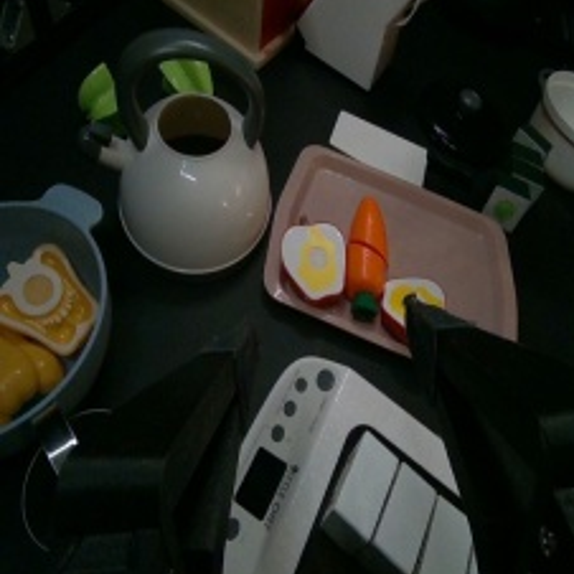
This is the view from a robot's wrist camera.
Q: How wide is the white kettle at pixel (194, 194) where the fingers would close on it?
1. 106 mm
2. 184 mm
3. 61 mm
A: 1
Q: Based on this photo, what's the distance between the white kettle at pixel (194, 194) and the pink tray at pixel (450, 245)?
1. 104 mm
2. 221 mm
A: 2
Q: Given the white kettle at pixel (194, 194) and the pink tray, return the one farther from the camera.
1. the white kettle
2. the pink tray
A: 2
